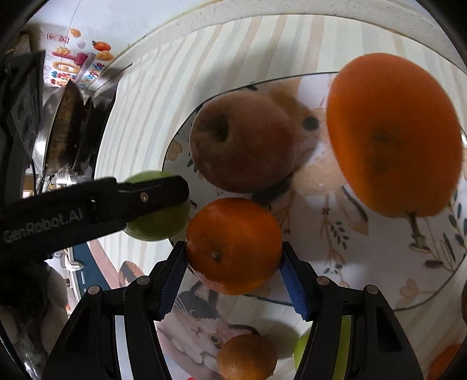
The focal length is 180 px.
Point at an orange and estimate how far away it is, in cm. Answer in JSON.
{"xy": [233, 245], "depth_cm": 9.0}
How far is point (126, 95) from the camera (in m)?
0.30
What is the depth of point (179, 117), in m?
0.20
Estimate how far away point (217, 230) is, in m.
0.09
